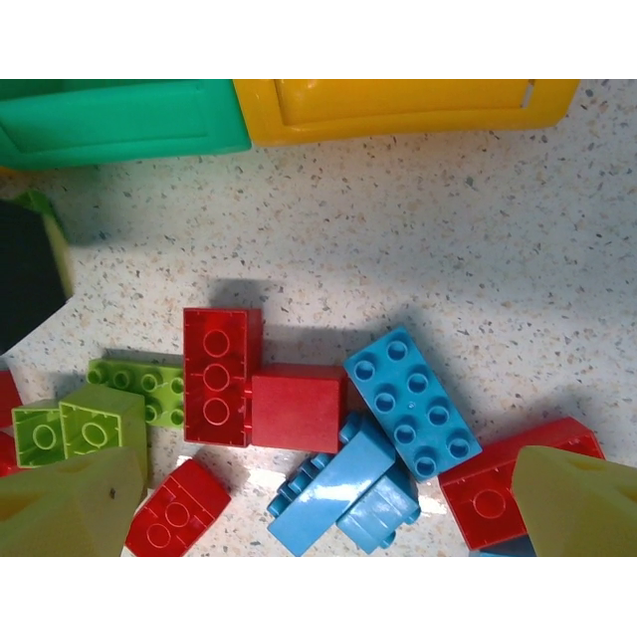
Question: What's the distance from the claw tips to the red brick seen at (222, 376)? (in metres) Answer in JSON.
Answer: {"value_m": 0.100}

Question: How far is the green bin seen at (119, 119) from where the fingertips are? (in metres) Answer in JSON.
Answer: {"value_m": 0.160}

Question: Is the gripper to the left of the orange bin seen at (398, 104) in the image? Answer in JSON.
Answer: {"value": true}

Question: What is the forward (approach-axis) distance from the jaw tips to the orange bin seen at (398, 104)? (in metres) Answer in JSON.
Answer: {"value_m": 0.094}

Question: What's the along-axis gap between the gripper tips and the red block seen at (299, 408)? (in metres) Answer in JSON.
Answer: {"value_m": 0.063}

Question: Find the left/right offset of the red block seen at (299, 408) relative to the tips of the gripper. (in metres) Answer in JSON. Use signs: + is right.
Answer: {"right_m": -0.011}

